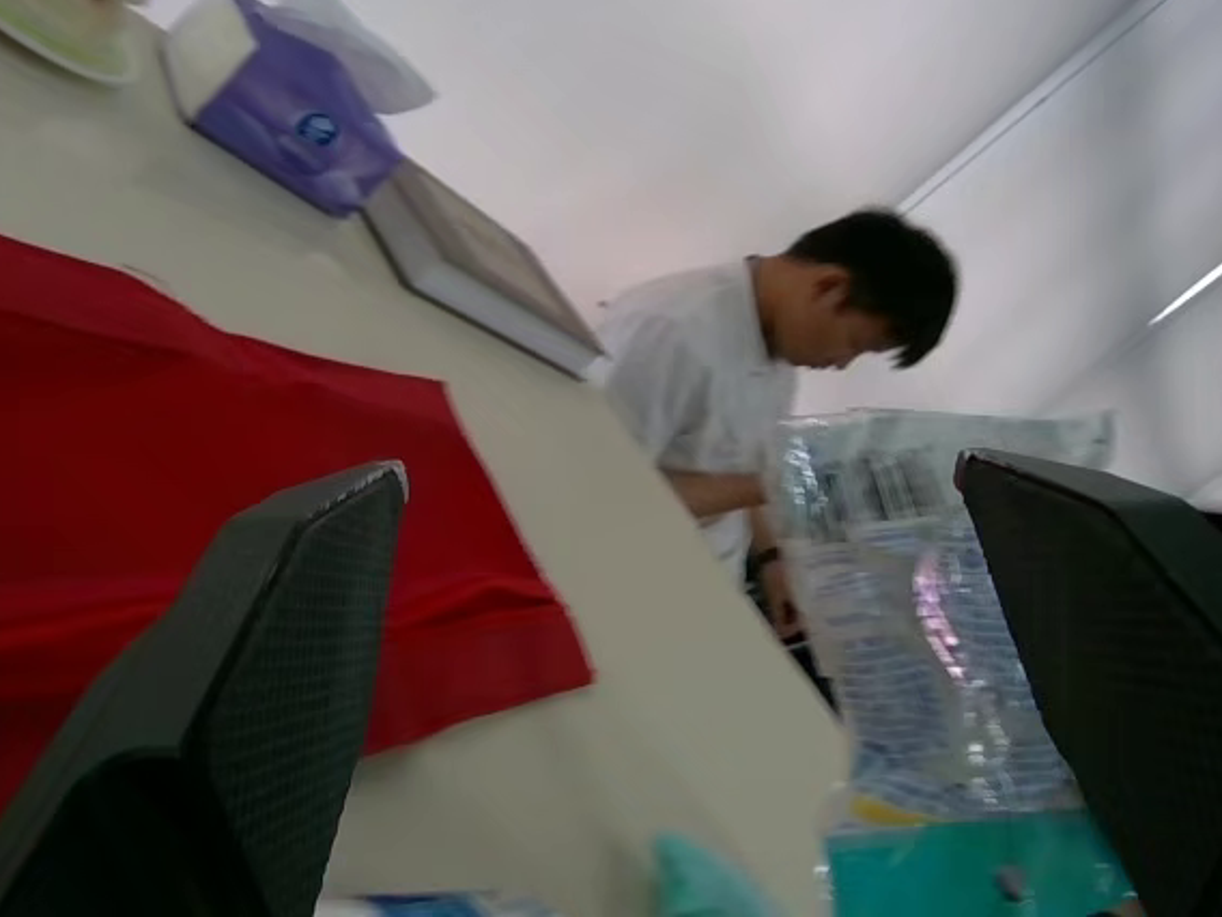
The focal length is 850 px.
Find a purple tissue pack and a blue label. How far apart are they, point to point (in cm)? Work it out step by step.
Purple tissue pack: pixel (257, 89), depth ≈ 48.6 cm
Blue label: pixel (319, 130), depth ≈ 51.9 cm
Difference across the image ≈ 2.9 cm
Depth difference = 51.9 − 48.6 = 3.3 cm
Straight-line distance = √(difference across the image² + depth difference²) = √(2.9² + 3.3²) = 4.4 cm
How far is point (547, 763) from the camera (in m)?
0.32
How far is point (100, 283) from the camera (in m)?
0.29
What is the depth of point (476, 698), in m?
0.31
